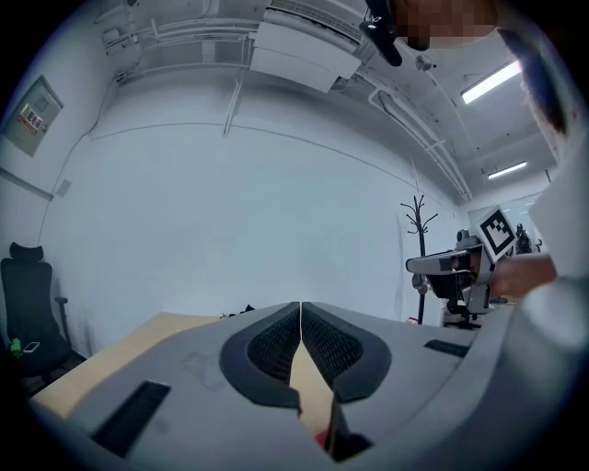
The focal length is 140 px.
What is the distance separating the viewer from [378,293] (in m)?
1.147

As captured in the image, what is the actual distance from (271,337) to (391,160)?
2.303 meters

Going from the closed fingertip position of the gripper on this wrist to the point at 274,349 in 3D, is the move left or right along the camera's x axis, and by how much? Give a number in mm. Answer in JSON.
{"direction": "left", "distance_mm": 22}

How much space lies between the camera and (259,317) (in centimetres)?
7.8

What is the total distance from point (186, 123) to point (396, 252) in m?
2.325

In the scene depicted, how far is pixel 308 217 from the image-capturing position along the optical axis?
1.010 m

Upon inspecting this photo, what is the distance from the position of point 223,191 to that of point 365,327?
3.226 feet

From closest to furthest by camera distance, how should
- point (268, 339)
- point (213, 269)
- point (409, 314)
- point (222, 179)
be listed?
point (268, 339) < point (213, 269) < point (222, 179) < point (409, 314)

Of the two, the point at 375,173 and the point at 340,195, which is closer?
the point at 340,195

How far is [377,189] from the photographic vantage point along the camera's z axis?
53.15 inches

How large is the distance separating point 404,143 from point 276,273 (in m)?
3.130

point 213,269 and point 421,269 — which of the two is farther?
point 213,269

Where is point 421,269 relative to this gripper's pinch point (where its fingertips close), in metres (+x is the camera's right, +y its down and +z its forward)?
(0.196, 0.004, 0.071)

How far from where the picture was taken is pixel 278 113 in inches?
42.33

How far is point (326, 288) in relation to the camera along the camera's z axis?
3.194ft

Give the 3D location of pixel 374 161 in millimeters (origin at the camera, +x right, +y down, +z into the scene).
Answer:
(912, -873, 1422)

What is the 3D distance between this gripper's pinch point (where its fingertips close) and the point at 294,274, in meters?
0.829

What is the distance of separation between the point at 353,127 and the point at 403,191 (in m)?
1.067

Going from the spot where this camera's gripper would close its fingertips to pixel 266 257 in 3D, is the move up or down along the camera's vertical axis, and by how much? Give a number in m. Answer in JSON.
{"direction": "down", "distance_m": 0.090}

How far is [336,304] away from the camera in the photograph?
98.1 cm

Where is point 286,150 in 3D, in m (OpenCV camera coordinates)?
(-0.087, -0.690, 1.033)

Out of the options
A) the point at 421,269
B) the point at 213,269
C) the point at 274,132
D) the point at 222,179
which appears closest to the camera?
the point at 421,269

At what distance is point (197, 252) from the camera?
72.5cm

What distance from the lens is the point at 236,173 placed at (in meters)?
0.872

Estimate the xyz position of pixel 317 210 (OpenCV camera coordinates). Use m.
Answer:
(0.150, -0.187, 1.043)

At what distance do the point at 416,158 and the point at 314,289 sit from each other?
3.078 m

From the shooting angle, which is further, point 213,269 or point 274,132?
point 274,132
